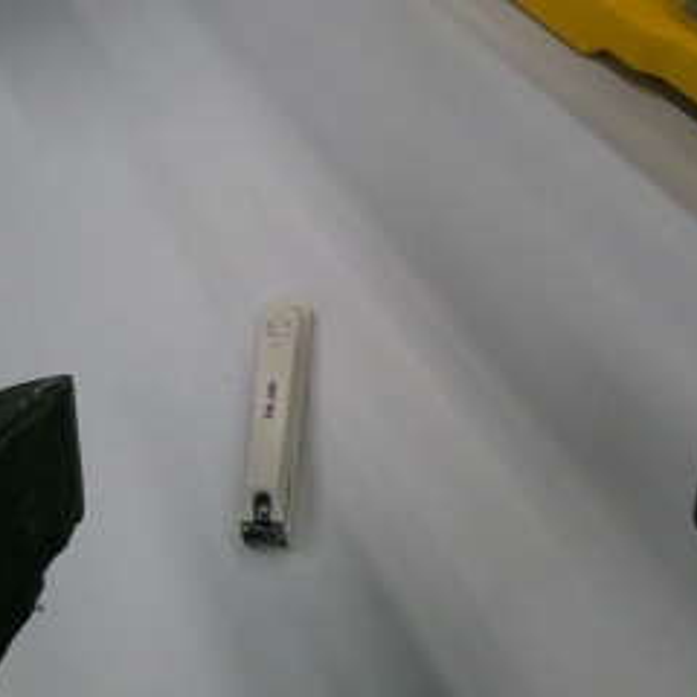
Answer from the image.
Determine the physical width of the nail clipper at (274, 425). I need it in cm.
1.3cm
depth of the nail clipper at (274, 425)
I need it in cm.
16.1cm
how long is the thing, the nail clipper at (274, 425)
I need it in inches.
2.6in
